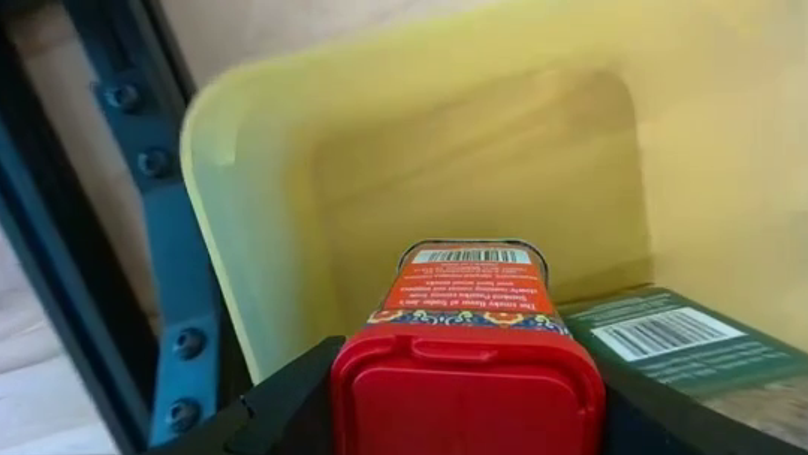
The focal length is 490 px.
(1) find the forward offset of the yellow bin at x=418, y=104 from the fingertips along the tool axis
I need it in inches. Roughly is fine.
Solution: 3 in
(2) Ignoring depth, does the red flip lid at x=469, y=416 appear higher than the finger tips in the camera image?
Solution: No
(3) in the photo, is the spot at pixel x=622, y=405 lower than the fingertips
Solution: Yes
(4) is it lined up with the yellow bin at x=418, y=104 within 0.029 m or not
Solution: No
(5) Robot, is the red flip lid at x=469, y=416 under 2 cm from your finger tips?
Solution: No
